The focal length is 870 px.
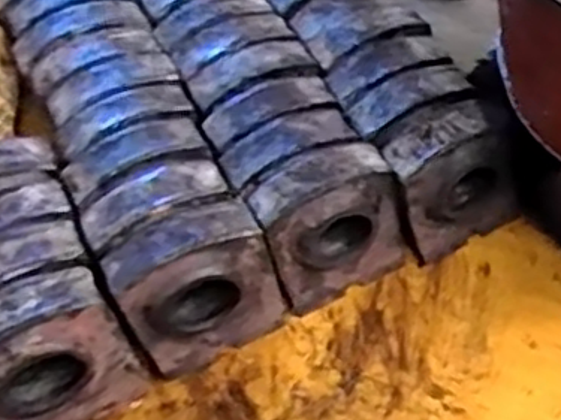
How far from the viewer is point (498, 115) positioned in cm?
96.8

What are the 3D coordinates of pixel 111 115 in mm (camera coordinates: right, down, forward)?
(-192, -114, 1100)

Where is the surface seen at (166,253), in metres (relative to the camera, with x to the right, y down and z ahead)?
(-0.108, 0.042, 0.937)

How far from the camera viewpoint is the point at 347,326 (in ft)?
3.399

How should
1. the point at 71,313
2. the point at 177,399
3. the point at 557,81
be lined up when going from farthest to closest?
the point at 177,399 → the point at 71,313 → the point at 557,81

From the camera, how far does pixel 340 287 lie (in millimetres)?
1057

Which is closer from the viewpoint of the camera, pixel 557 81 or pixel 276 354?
pixel 557 81

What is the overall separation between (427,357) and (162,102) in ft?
1.491

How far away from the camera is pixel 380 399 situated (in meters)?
0.966

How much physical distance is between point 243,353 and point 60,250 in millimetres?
227

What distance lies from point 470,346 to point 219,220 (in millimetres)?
311

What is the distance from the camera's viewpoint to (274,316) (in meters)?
1.043

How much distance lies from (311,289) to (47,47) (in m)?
0.486

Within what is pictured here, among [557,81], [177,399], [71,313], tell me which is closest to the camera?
[557,81]

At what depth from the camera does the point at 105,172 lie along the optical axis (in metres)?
1.047

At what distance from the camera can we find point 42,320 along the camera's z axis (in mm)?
921

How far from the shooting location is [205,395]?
1024mm

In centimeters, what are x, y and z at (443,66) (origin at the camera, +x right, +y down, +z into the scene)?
(19.7, -17.5, 104.1)

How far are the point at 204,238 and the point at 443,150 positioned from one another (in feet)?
0.879

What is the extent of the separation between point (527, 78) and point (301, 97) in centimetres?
28.9

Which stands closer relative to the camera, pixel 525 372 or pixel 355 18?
pixel 525 372

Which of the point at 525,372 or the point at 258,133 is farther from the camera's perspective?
the point at 258,133

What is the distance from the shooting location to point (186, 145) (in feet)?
3.443
